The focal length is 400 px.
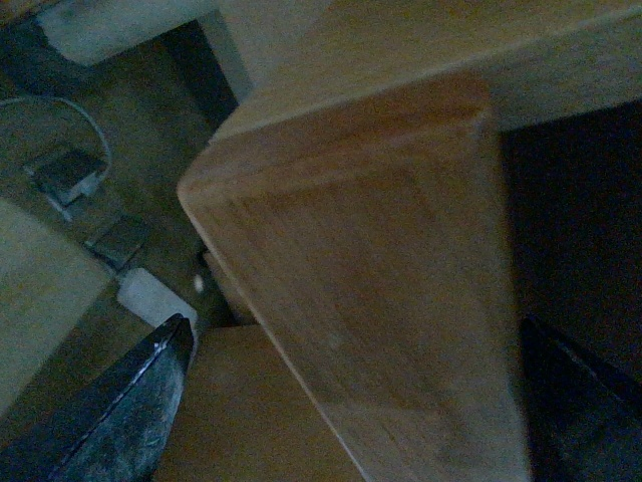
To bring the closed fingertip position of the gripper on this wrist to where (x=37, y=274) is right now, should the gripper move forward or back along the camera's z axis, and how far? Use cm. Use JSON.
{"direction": "forward", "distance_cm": 54.5}

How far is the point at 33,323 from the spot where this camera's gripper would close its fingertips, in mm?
714

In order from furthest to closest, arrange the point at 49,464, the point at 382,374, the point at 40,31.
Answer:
the point at 40,31 → the point at 382,374 → the point at 49,464

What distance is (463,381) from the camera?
0.075m

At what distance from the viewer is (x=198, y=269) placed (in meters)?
1.004

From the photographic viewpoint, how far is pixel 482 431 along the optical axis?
3.32 inches

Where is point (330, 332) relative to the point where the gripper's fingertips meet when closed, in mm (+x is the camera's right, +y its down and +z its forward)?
(-7, -5, -25)

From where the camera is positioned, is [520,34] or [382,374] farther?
[382,374]

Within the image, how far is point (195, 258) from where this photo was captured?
3.270ft

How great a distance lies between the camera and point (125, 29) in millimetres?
585

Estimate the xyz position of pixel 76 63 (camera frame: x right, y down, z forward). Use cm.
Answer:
(-40.0, -30.0, 65.0)

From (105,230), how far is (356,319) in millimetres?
814

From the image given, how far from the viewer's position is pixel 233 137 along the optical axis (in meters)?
0.076

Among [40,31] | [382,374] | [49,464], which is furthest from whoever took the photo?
[40,31]

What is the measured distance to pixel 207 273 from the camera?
40.63 inches

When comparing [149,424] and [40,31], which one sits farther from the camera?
[40,31]

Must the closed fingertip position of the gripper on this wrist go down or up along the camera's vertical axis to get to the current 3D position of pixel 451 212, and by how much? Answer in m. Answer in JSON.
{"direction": "up", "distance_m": 0.026}

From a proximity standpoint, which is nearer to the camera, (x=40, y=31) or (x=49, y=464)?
(x=49, y=464)

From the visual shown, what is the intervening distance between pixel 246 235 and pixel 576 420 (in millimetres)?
74

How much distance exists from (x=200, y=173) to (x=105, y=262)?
0.800m

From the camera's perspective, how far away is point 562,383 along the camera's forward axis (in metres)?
0.083

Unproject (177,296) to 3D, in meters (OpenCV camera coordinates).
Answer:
(-0.327, 0.114, 0.910)

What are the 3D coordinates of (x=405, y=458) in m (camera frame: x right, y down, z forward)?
(0.022, 0.054, 0.101)

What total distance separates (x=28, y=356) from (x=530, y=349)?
2.445 ft

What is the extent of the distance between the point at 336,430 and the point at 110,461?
5.3 centimetres

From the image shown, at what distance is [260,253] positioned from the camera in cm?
6.7

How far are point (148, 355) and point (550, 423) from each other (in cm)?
8.7
